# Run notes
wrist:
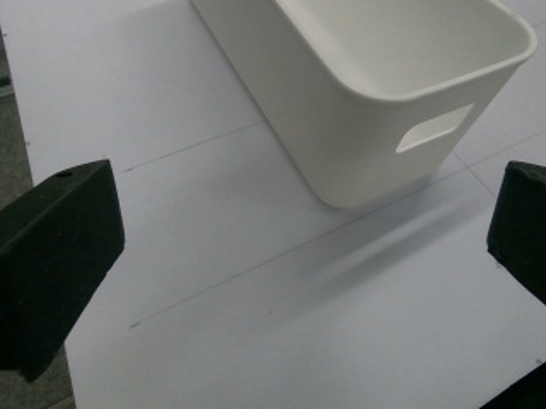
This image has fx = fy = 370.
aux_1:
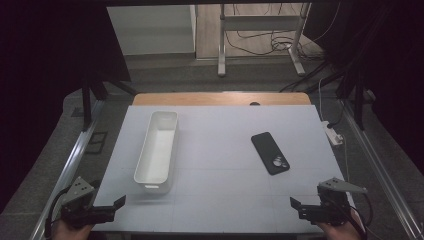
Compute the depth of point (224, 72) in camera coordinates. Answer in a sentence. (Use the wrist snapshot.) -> Point (224, 72) is at a depth of 11.0 in.
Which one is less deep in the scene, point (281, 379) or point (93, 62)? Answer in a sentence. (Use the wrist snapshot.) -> Between point (281, 379) and point (93, 62), the one closer to the camera is point (281, 379).
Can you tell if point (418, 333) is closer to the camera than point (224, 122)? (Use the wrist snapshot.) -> Yes
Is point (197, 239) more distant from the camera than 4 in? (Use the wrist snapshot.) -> Yes
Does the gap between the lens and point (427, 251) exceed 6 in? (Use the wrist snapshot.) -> Yes
